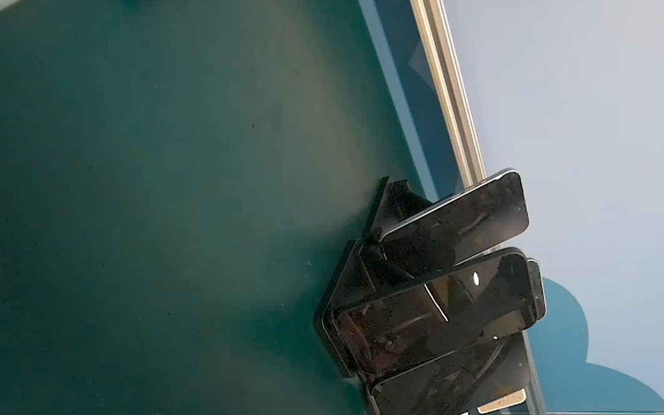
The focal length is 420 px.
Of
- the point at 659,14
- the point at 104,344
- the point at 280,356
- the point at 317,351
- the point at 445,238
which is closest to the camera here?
the point at 104,344

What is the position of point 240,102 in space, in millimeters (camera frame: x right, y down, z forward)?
(-63, -63, 300)

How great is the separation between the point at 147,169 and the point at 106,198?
2.9 cm

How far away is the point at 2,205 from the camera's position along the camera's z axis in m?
0.160

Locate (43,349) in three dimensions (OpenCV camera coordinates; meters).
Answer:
(-0.114, 0.052, 0.157)

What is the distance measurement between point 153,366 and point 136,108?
0.122m

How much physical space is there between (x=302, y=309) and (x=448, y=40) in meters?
0.352

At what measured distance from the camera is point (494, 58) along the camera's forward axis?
1.860 feet

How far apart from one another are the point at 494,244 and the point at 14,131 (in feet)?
1.263

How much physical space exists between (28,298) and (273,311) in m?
0.148

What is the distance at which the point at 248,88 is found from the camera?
1.024 ft

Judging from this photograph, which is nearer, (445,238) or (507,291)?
(507,291)

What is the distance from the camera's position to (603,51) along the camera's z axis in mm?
533

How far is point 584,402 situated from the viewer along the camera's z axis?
84.3 cm

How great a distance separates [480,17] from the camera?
1.797 feet

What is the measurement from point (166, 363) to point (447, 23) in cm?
46.1

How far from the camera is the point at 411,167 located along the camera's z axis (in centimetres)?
60.5

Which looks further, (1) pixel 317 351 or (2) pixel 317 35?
(2) pixel 317 35

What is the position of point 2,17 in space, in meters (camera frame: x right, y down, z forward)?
(-0.131, -0.068, 0.181)

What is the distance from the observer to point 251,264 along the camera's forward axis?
10.74 inches

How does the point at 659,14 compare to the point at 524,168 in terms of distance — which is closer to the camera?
the point at 659,14

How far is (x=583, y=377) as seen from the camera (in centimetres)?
81.0

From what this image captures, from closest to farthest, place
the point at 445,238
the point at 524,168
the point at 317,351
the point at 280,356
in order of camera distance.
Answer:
1. the point at 280,356
2. the point at 317,351
3. the point at 445,238
4. the point at 524,168
